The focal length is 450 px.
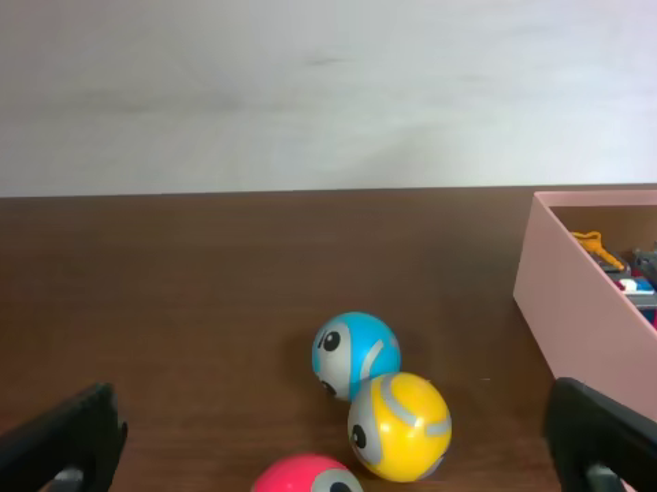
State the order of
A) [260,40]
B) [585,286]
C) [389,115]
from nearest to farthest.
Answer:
1. [585,286]
2. [260,40]
3. [389,115]

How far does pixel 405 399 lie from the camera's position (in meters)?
0.237

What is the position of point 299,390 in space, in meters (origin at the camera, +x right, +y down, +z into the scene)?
(-0.021, 0.103, 0.318)

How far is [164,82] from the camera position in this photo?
22.33 inches

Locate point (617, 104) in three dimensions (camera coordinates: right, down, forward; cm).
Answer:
(37.5, -18.3, 56.2)

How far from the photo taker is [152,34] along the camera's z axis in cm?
54.1

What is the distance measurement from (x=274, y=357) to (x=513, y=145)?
0.441 m

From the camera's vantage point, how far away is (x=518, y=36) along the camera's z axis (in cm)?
52.7

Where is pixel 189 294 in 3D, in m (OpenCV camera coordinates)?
(-0.132, 0.046, 0.426)

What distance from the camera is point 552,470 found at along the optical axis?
0.834 ft

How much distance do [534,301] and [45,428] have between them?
13.97 inches

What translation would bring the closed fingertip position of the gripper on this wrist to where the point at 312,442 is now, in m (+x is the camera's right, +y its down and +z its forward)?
(-0.011, 0.090, 0.185)

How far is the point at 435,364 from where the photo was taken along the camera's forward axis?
1.095ft

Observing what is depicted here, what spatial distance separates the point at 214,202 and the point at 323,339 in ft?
1.205

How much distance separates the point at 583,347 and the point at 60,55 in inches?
25.40

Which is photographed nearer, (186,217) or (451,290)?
(451,290)

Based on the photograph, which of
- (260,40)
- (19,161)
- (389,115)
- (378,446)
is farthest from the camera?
(19,161)

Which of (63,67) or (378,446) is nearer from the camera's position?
(378,446)

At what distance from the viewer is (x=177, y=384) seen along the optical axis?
0.327 metres

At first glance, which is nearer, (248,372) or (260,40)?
(248,372)

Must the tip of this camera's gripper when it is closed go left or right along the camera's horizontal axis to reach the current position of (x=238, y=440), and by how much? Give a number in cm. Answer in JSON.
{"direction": "left", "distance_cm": 5.8}

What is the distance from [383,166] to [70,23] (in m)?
0.425

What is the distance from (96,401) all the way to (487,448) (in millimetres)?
250

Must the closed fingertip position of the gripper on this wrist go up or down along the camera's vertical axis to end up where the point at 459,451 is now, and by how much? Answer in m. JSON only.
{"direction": "down", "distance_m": 0.092}

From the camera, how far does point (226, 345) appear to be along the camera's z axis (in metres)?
0.363

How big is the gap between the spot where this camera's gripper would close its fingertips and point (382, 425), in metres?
0.151

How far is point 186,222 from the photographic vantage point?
55.7 centimetres
